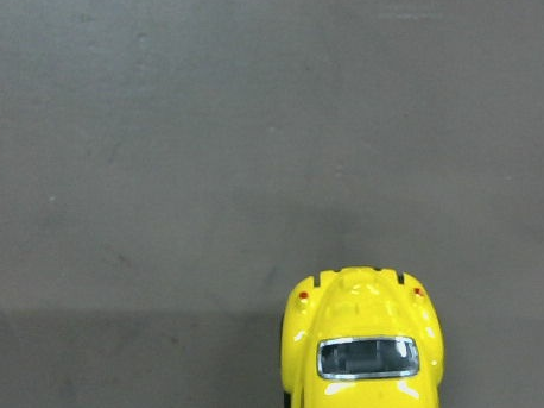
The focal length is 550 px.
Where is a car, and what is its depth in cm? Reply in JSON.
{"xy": [361, 332], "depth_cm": 14.7}
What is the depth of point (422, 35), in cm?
17.9
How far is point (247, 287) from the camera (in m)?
0.18
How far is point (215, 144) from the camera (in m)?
0.18
